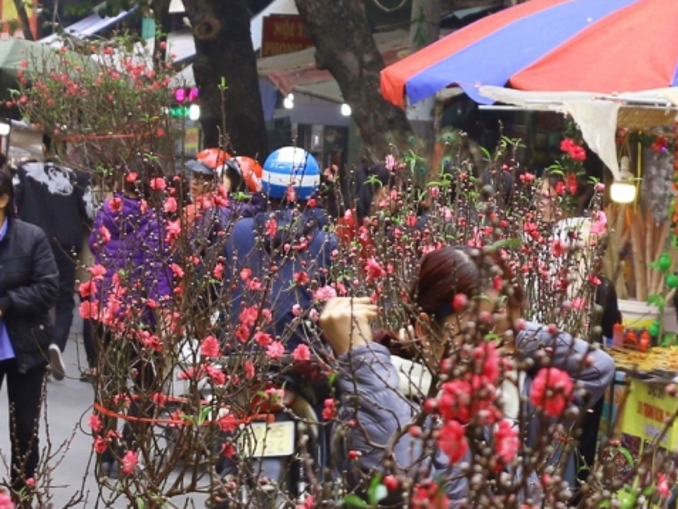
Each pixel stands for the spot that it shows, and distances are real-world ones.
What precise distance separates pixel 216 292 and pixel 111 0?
15.1 meters

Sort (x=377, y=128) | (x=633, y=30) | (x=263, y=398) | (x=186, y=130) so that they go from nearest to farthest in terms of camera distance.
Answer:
(x=263, y=398)
(x=633, y=30)
(x=377, y=128)
(x=186, y=130)

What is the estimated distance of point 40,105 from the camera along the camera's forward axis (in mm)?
17442

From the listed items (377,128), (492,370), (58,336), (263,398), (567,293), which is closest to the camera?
(492,370)

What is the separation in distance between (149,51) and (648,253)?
526 inches

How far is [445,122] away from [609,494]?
18.0 metres

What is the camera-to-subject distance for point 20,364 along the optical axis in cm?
881

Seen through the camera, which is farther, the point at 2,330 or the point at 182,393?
the point at 2,330

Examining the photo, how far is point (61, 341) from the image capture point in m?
13.0

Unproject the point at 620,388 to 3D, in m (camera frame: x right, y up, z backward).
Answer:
(1.25, -0.60, -9.15)

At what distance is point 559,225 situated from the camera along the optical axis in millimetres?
8520

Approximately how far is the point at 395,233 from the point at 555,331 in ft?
19.4

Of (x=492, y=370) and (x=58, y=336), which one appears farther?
(x=58, y=336)

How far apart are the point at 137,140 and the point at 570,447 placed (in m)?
13.5

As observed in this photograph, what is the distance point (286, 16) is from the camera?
23600mm

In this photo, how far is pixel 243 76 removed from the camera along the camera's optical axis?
60.2 ft

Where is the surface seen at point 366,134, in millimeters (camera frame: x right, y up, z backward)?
(206, 924, -15804)

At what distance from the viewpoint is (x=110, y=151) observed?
54.0 feet

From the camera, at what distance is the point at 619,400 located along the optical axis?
366 inches

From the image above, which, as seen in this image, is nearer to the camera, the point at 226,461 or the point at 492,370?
the point at 492,370

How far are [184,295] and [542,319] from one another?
1332 mm

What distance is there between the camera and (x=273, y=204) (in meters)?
8.94

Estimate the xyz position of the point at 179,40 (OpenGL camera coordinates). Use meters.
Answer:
(-2.21, 2.96, -28.32)
